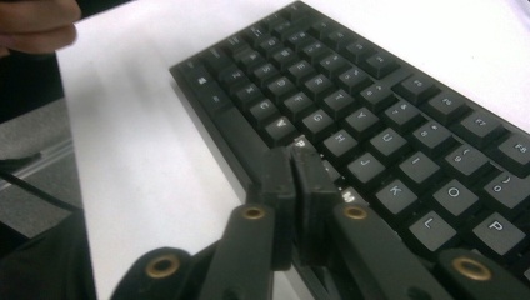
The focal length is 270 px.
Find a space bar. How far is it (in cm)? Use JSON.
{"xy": [248, 145], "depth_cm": 15.2}
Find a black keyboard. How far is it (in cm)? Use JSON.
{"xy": [295, 84], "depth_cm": 17.2}
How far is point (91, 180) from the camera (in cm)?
17.8
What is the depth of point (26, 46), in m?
0.16
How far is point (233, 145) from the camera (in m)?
0.15
